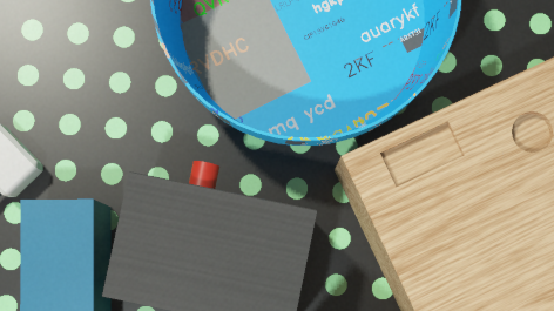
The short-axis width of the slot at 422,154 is 1.7 centimeters.
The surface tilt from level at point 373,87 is 0°.
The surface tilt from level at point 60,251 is 0°.
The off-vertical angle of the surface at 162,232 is 90°.
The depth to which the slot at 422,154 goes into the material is 0.4 centimeters.
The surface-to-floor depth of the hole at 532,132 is 0.5 centimeters.
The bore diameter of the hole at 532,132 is 1.9 centimeters.
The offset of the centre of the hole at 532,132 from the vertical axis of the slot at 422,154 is 5.2 centimeters.
